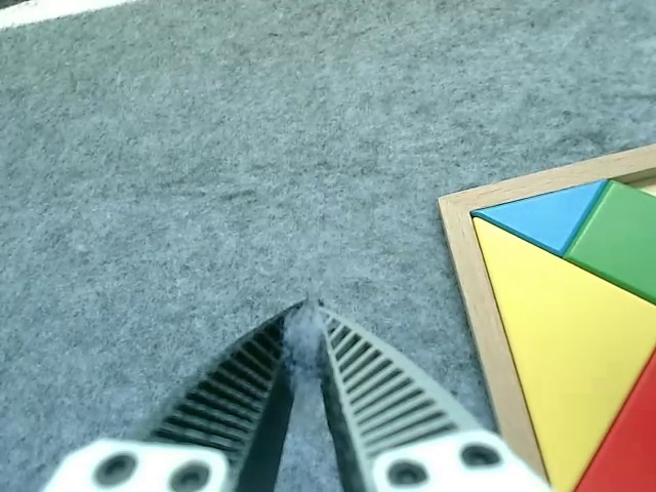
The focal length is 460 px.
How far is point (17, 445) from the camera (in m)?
0.196
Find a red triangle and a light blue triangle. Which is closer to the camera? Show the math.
Red triangle: at (622, 465), depth: about 13.2 cm
Light blue triangle: at (547, 219), depth: about 16.7 cm
Depths: 13.2 < 16.7
Closer to the camera: red triangle
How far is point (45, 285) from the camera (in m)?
0.229
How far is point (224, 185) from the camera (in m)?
0.222
